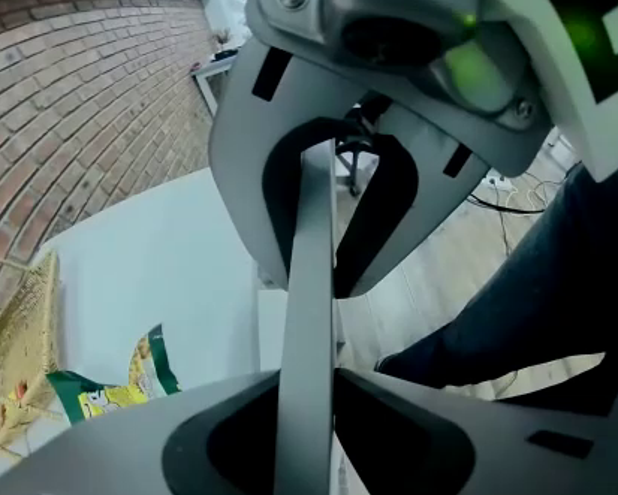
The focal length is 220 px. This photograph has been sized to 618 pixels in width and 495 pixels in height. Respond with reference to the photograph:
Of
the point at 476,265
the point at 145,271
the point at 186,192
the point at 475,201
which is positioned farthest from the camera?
the point at 475,201

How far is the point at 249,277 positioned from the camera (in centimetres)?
20.4

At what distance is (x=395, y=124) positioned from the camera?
3.24 inches

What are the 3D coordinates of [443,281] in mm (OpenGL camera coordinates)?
(612, -152, -932)

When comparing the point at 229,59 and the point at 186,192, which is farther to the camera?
the point at 229,59

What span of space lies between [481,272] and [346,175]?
38.50 inches

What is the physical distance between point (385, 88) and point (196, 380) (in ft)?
0.714

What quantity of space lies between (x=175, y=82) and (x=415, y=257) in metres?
1.714

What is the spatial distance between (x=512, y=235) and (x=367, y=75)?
4.670 feet

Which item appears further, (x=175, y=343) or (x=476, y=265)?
(x=476, y=265)

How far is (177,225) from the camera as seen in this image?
0.874ft

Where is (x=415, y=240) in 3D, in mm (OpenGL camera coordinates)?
(55, 4, -111)

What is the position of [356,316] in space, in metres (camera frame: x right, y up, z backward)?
(0.201, -0.289, -0.912)

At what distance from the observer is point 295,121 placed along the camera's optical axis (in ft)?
0.271

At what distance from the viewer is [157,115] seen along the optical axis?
93.6cm

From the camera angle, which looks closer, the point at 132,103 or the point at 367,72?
the point at 367,72

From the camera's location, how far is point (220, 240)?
9.33 inches

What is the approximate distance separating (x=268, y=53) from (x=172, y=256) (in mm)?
235

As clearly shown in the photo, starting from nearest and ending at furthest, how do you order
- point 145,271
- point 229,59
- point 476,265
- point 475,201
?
point 145,271, point 476,265, point 475,201, point 229,59

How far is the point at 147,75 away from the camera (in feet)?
2.777

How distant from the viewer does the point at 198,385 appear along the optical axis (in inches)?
5.93

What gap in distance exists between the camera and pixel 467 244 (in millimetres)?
1017

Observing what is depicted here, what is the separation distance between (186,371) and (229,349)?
0.043 metres
